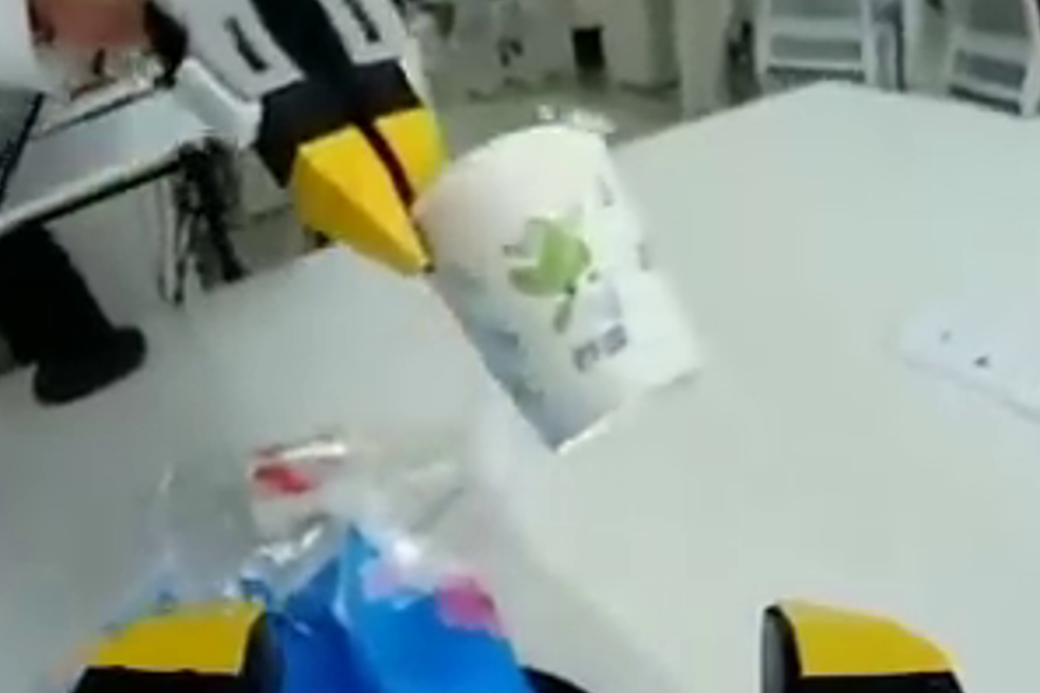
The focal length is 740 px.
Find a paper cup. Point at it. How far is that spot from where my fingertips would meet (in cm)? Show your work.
Where the fingertips would meet: pixel (561, 581), depth ≈ 12.8 cm
Paper cup: pixel (544, 267), depth ≈ 19.6 cm
Ahead = object depth - fingertip depth = 19.6 - 12.8 = 6.8 cm
Right of the fingertips ≈ 0.1 cm
Down from the fingertips ≈ -5.8 cm
Total distance = √(ahead² + right² + down²) = √(6.8² + 0.1² + (-5.8)²) = 8.9 cm
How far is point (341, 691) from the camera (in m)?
0.205
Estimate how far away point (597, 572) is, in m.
0.299
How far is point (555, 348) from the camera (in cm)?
19.5
